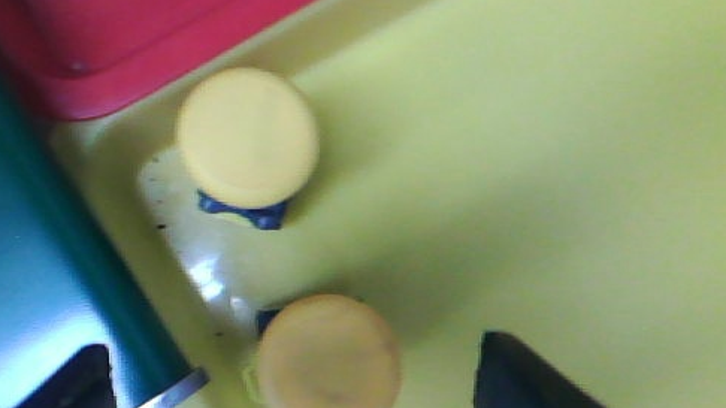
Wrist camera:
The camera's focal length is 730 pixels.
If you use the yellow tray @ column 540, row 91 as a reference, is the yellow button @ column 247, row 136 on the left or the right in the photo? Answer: Left
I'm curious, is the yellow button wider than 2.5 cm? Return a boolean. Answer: True
